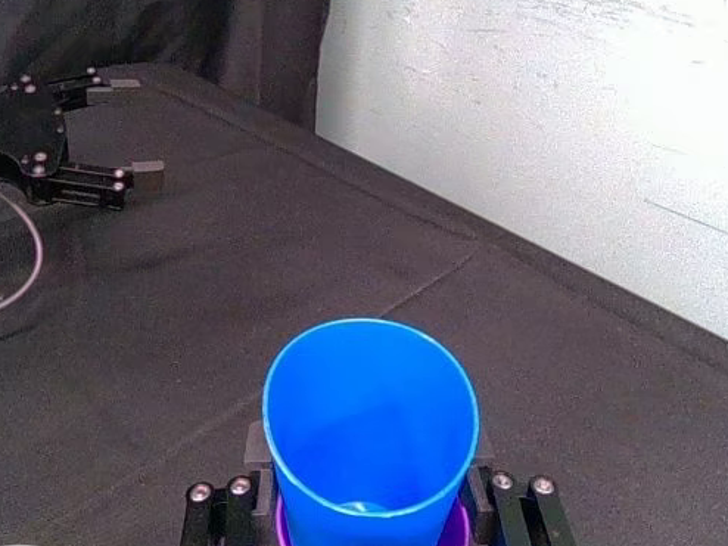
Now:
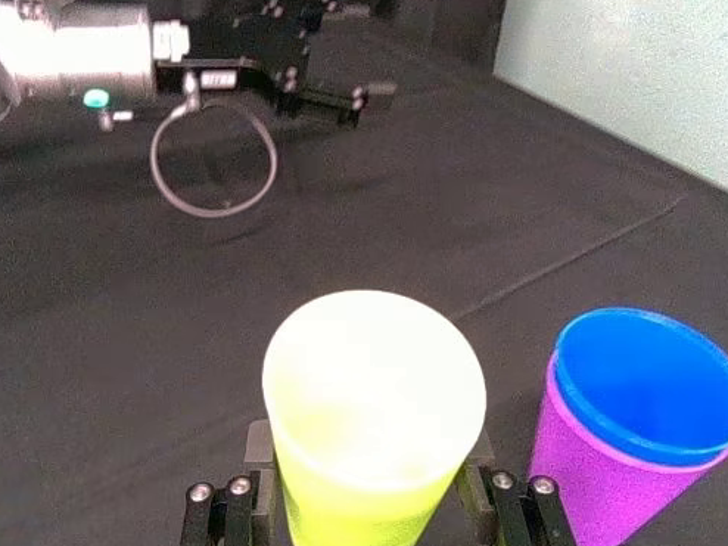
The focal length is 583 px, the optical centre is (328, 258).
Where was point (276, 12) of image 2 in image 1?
[28, 88]
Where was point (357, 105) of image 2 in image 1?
[119, 186]
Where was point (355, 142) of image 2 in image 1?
[156, 213]
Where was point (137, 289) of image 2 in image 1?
out of view
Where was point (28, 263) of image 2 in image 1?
out of view
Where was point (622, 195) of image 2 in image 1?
[424, 248]
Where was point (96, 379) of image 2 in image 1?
out of view
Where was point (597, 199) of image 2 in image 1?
[400, 255]
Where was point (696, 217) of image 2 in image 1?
[491, 265]
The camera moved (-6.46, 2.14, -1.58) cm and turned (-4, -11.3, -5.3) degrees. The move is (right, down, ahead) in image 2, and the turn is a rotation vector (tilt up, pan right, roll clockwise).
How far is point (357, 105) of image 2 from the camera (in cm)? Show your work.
Match in image 1: (119, 186)
Lens distortion: small
With the camera's turn undone = (119, 186) rotated by (4, 11.3, 5.3) degrees = (249, 135)
Shift in x = 249 - 357 = -108 px
Pixels from centre = 249 - 328 = -79 px
Depth = (focal length * move right - pixels from centre * move ahead) / shift = (583 * (-6.46) - (-79) * (-1.58)) / (-108) = (-3766.18 - 124.82) / (-108) = -3891 / (-108) = 36.0 cm
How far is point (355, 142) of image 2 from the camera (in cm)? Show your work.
Match in image 1: (156, 213)
Lens distortion: small
With the camera's turn undone = (156, 213) rotated by (4, 11.3, 5.3) degrees = (281, 164)
Shift in x = 281 - 355 = -74 px
Pixels from centre = 281 - 328 = -47 px
Depth = (focal length * move right - pixels from centre * move ahead) / shift = (583 * (-6.46) - (-47) * (-1.58)) / (-74) = (-3766.18 - 74.26) / (-74) = -3840.44 / (-74) = 51.9 cm
